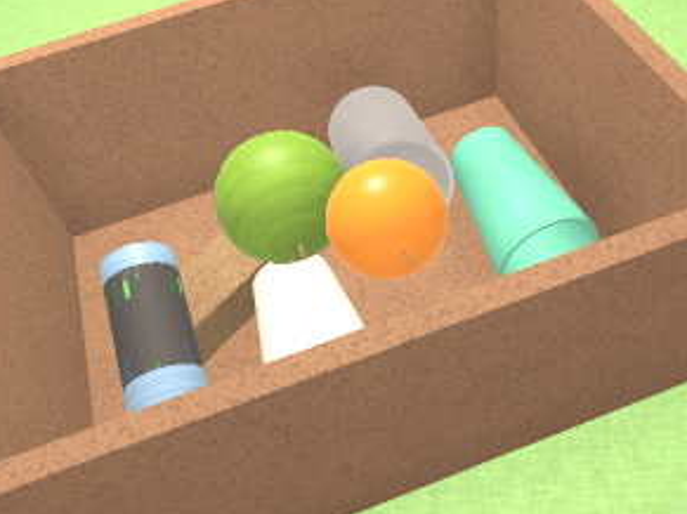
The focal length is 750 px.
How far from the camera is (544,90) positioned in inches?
21.21

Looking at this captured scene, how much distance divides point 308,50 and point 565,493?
1.116 ft

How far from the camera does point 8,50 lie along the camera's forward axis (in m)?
0.783

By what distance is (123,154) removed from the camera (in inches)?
22.03

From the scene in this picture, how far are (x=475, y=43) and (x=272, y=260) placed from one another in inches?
10.35

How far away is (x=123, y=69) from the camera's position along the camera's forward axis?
50.4 cm

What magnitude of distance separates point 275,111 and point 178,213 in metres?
0.116

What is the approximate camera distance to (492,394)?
388 millimetres

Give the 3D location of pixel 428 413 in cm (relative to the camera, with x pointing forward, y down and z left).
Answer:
(38.0, 7.7, -4.2)

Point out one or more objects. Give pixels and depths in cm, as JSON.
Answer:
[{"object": "bottle", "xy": [149, 324], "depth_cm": 44.2}, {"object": "cup", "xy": [515, 203], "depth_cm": 48.2}]

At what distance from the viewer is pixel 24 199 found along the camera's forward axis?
0.515 m

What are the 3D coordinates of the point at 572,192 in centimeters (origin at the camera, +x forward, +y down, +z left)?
(55.6, -4.9, -17.1)

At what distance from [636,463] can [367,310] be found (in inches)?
7.62

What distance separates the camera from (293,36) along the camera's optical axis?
52.7 cm

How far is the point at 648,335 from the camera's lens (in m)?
0.397
